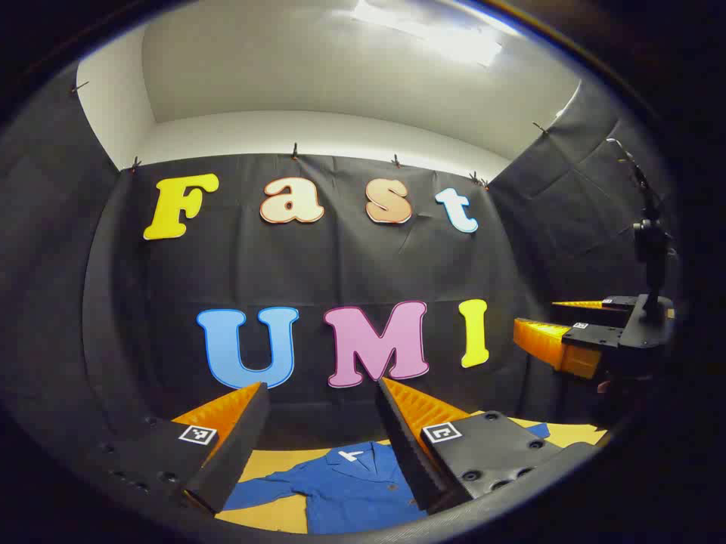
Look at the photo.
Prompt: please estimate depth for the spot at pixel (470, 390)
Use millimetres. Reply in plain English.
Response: The spot at pixel (470, 390) lies at roughly 783mm from the camera.

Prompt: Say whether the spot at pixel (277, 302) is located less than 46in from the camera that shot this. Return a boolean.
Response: true

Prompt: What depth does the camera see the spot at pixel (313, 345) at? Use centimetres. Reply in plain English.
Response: In camera coordinates, the spot at pixel (313, 345) has a depth of 68.0cm.

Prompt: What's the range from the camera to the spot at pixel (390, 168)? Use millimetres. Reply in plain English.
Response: The range from the camera to the spot at pixel (390, 168) is 958mm.

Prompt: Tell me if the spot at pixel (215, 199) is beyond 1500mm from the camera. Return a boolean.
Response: false

